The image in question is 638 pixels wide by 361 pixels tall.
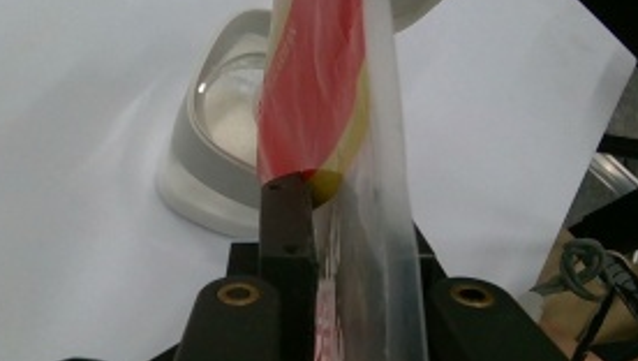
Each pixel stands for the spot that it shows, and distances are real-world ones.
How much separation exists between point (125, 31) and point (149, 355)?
189 millimetres

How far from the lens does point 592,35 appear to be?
45.7 cm

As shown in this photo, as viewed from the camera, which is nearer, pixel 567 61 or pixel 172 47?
pixel 172 47

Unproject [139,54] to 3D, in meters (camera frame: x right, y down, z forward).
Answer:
(-0.108, -0.076, 0.297)

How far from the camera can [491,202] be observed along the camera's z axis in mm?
369

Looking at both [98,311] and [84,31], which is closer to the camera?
[98,311]

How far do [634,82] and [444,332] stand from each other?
1.603 metres

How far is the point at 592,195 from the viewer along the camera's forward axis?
4.196 ft

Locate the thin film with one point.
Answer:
(368, 281)

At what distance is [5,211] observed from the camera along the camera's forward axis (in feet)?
0.795

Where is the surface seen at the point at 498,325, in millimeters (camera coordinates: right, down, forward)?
(24, 19, 68)

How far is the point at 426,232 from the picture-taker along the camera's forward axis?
34.2 cm

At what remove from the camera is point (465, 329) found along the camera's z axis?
6.7cm

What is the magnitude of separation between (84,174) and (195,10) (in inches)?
5.06

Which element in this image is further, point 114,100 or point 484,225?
point 484,225

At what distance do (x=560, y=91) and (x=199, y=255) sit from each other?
0.319m

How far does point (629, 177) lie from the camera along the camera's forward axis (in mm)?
1330

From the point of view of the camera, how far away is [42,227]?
0.247m
